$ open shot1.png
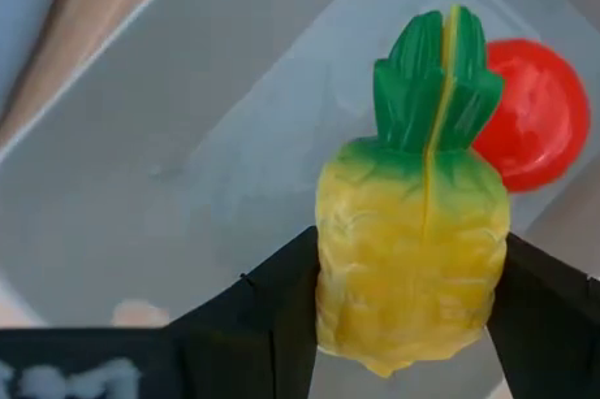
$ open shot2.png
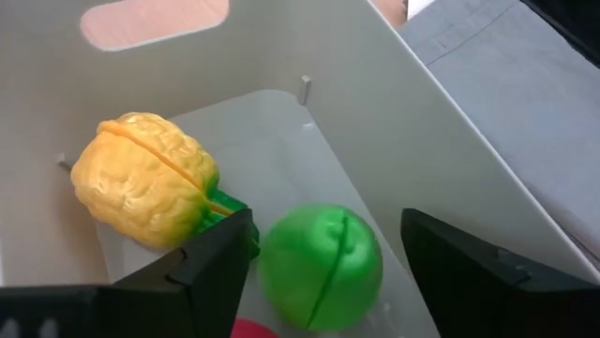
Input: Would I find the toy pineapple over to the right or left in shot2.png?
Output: left
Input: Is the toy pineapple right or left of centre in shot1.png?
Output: right
